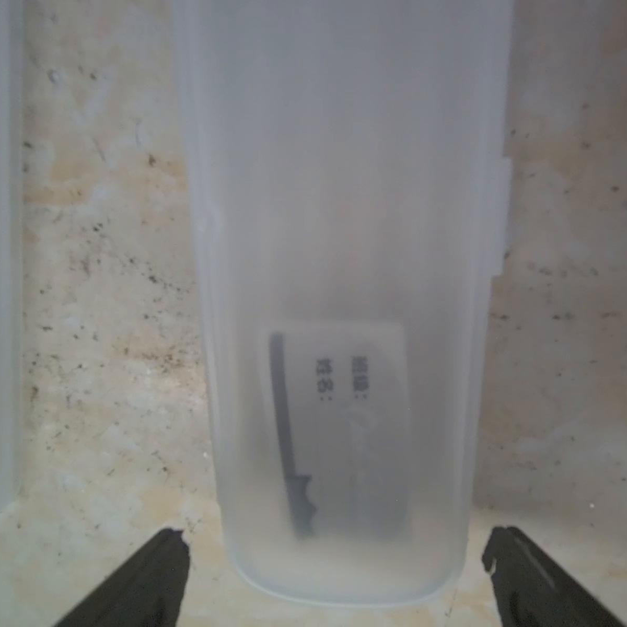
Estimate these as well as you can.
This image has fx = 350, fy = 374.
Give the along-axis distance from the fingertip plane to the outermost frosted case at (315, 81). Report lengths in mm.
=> 46 mm.
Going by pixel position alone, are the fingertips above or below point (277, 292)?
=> Below.
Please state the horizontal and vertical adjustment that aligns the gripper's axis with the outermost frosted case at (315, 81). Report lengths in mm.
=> Left: 7 mm, up: 101 mm.
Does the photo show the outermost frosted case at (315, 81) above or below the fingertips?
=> Above.
